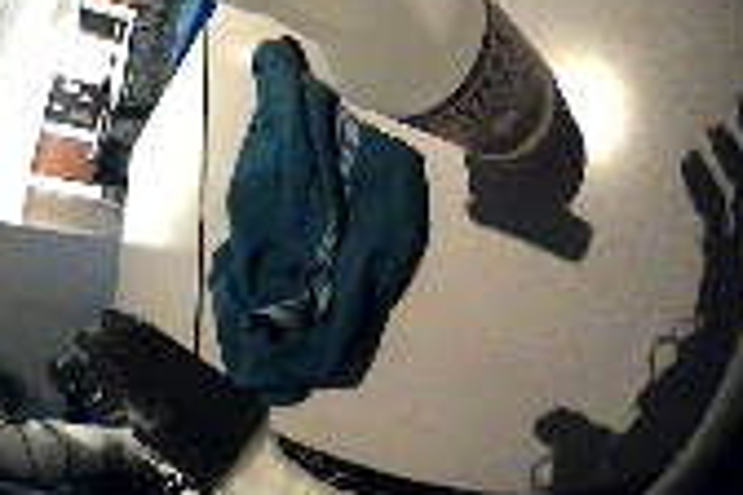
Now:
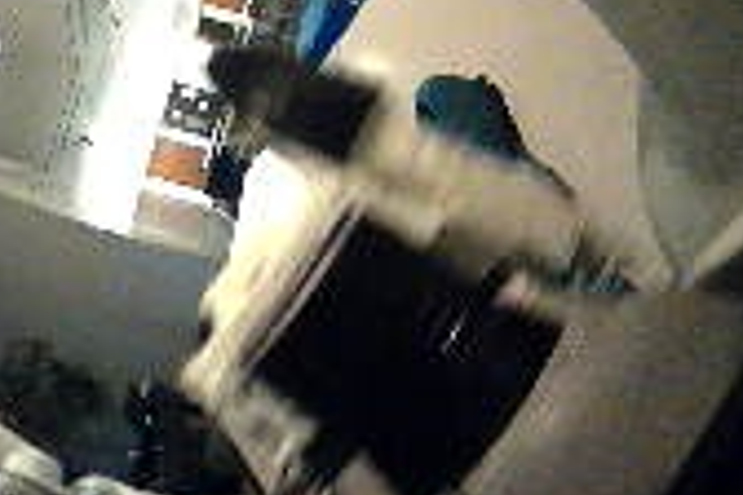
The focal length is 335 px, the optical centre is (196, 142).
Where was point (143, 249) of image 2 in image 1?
[40, 239]
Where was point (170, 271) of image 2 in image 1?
[68, 258]
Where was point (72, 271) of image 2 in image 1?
out of view
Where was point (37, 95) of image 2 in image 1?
out of view
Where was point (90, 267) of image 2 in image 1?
out of view
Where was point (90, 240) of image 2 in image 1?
out of view
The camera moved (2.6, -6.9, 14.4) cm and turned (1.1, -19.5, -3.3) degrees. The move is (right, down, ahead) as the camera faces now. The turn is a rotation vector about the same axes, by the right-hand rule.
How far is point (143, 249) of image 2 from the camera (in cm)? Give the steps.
Same point in image 1: (40, 239)
Lens distortion: too large to triangulate
Estimated depth ≈ 212.9 cm
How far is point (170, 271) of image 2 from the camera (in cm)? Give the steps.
Same point in image 1: (68, 258)
Lens distortion: too large to triangulate
Estimated depth ≈ 211.1 cm
